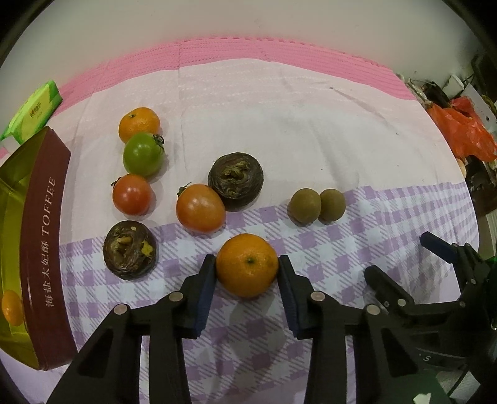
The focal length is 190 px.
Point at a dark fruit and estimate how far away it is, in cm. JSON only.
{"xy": [235, 176], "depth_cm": 12.9}
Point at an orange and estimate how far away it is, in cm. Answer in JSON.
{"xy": [245, 261], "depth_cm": 10.4}
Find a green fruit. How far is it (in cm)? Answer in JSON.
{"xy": [304, 206], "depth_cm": 13.2}
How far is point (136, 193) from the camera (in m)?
0.117
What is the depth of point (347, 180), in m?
0.165
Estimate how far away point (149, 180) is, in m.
0.146
